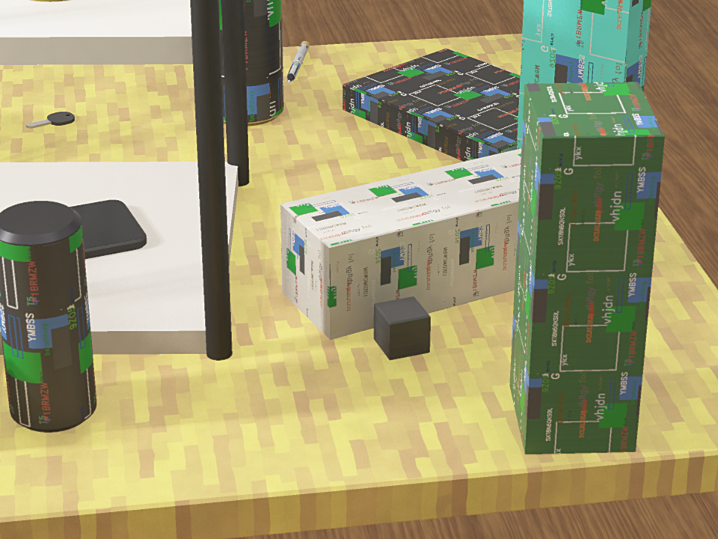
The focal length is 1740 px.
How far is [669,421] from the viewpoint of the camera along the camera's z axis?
1.063 meters

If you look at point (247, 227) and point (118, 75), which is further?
point (118, 75)

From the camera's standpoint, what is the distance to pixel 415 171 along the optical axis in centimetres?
137.9

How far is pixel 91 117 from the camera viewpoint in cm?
147.5

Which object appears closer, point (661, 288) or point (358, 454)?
point (358, 454)

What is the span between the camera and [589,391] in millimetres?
1011

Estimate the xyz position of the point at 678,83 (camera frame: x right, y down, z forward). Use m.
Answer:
(0.631, -0.367, 3.433)

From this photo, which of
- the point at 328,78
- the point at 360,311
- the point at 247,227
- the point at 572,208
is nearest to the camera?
the point at 572,208

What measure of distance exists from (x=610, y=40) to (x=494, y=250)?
199 mm

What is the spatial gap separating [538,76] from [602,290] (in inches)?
14.78

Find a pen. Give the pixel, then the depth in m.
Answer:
(298, 61), 1.567 m

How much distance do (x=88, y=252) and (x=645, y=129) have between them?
1.436 feet

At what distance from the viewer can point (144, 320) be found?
3.727 ft

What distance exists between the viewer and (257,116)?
4.763 feet

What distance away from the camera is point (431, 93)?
1459 mm

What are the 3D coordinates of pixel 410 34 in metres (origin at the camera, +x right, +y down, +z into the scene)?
(0.110, -0.497, 3.673)

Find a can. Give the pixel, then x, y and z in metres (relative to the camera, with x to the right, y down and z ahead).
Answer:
(45, 317), at (-0.182, 0.028, 1.009)

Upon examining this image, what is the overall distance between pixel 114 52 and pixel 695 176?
215.1cm

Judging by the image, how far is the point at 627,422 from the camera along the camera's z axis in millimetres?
1023
